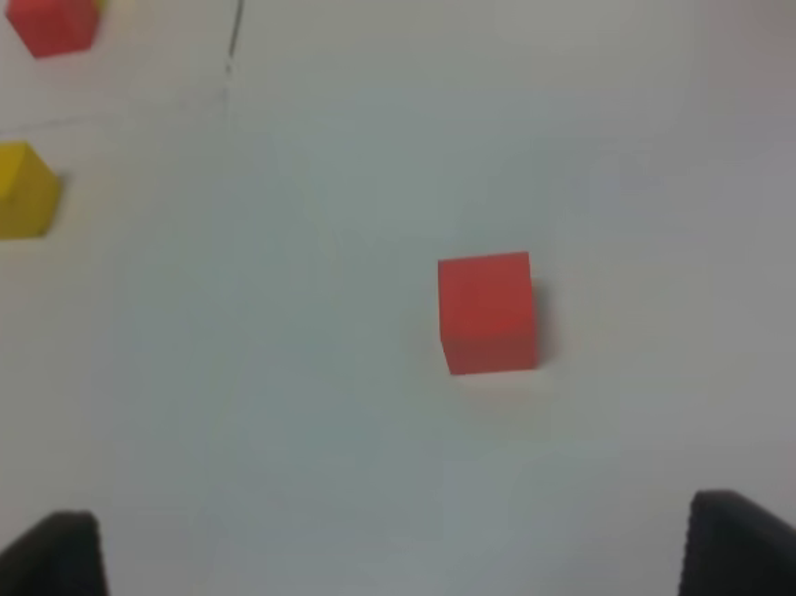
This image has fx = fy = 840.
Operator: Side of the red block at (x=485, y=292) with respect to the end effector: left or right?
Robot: Right.
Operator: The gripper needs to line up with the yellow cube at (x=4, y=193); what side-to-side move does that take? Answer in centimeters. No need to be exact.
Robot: 18 cm left.
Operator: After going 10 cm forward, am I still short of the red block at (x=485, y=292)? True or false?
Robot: True.
